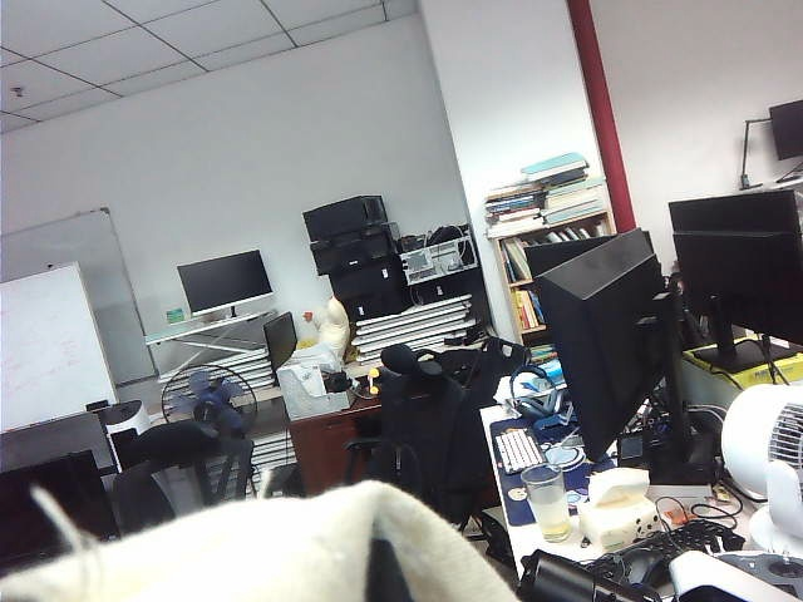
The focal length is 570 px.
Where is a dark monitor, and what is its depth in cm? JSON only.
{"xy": [221, 282], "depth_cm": 369.1}
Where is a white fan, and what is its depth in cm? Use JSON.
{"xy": [762, 432], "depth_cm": 94.2}
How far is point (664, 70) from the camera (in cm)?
373.2
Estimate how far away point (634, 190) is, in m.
3.853
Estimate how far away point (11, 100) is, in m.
3.373
